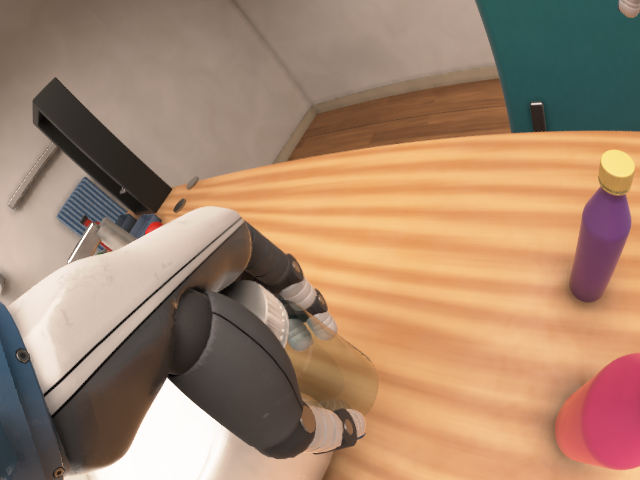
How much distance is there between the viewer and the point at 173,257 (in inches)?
3.95

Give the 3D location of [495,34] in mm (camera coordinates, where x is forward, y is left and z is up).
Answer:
(421, -314, 368)

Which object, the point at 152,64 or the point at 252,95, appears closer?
the point at 152,64

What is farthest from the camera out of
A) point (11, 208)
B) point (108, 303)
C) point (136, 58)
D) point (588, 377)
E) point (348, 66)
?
point (348, 66)

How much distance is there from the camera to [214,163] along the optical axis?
7.254 feet

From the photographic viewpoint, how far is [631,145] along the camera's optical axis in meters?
0.27

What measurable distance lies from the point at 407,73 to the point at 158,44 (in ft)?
6.31

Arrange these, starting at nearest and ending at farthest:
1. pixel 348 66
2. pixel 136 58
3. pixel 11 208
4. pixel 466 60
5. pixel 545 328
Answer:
pixel 545 328, pixel 11 208, pixel 136 58, pixel 466 60, pixel 348 66

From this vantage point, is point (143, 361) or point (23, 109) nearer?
point (143, 361)

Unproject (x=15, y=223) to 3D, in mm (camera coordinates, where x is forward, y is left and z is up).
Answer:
(1168, 1684, 91)

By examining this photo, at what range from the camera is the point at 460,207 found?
390mm

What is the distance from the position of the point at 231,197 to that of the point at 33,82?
1.70m

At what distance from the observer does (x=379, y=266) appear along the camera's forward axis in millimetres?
409

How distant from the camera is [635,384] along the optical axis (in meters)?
0.08

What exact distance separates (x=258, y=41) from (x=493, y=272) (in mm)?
2874

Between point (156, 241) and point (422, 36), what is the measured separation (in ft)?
8.14

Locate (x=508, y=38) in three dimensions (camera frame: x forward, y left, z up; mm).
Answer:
(414, -337, 360)

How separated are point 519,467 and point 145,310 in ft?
1.01

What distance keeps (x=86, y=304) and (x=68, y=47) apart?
226.1 centimetres

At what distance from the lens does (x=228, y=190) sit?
2.655ft

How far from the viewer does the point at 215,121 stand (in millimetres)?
2184

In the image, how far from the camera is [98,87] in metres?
1.47

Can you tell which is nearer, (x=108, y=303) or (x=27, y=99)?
(x=108, y=303)
